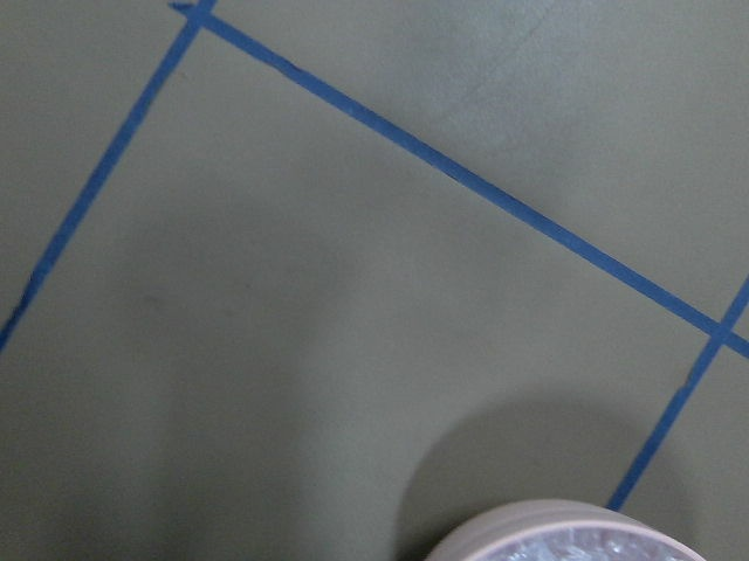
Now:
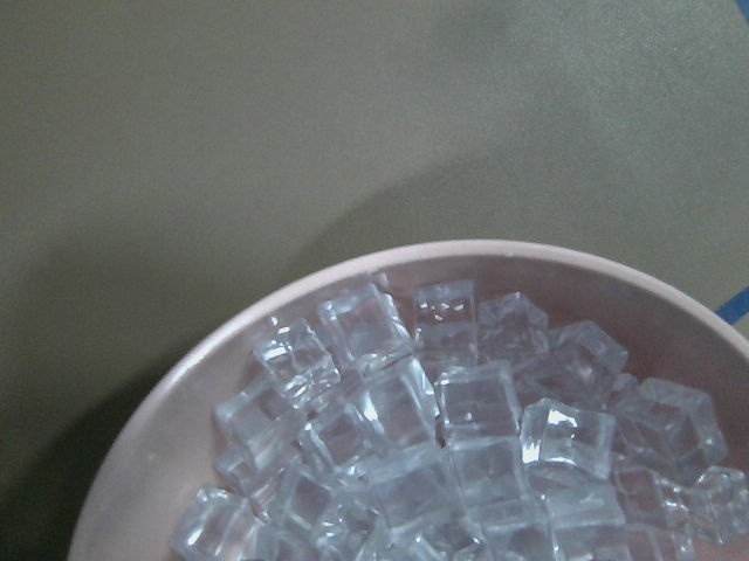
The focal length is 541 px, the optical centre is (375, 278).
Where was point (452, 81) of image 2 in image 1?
[444, 378]
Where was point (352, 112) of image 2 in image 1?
[397, 419]
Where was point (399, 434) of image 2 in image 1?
out of view
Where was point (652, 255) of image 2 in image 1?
[601, 419]
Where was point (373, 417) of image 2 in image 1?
out of view
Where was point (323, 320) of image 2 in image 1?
out of view
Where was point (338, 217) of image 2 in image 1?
[413, 479]
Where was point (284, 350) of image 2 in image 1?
out of view
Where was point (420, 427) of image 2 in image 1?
out of view
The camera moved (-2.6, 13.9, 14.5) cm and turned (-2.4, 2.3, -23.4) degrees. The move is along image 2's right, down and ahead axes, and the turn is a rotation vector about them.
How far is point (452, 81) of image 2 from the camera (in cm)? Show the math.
Same point in image 1: (444, 378)
Lens distortion: small
Without the rotation = (444, 378) rotated by (2.4, -2.3, 23.4) degrees = (382, 370)
Parallax in y = 370 - 81 = 289 px
Pixels from centre = 370 - 278 = 92 px
Depth = (focal length * move down - pixels from centre * move ahead) / parallax = (541 * 13.9 - 92 * 14.5) / 289 = (7519.9 - 1334) / 289 = 6185.9 / 289 = 21.4 cm
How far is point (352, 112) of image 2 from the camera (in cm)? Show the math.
Same point in image 1: (397, 419)
Lens distortion: small
Without the rotation = (397, 419) rotated by (2.4, -2.3, 23.4) degrees = (323, 389)
Parallax in y = 389 - 112 = 277 px
Pixels from centre = 389 - 278 = 111 px
Depth = (focal length * move down - pixels from centre * move ahead) / parallax = (541 * 13.9 - 111 * 14.5) / 277 = (7519.9 - 1609.5) / 277 = 5910.4 / 277 = 21.3 cm
